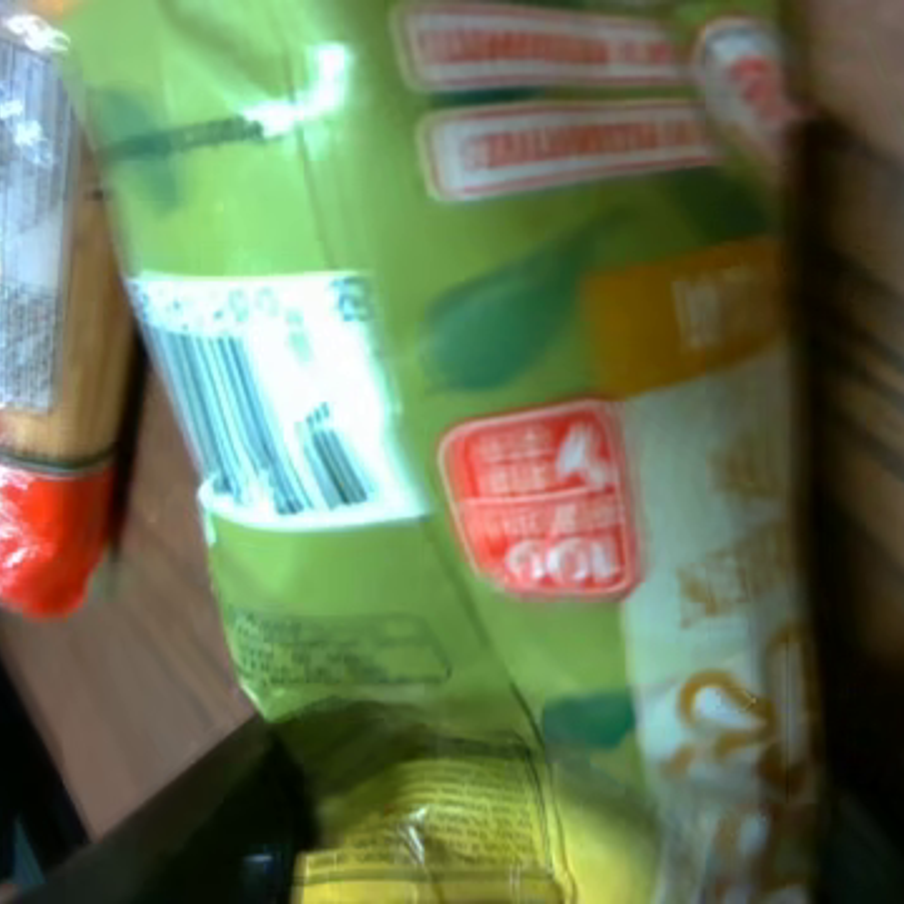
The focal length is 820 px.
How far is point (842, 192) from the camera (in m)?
0.080
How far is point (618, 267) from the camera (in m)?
0.063
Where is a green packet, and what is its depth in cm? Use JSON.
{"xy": [448, 217], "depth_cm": 6.0}
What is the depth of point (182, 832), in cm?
6.4
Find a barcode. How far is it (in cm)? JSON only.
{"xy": [262, 350], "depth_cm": 6.6}
